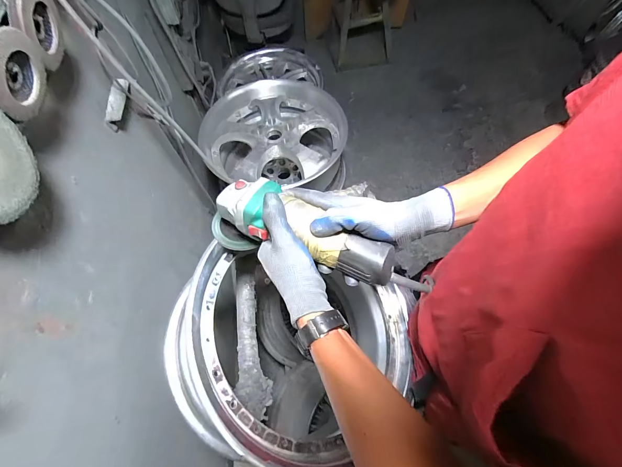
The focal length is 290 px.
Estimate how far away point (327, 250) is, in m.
0.35
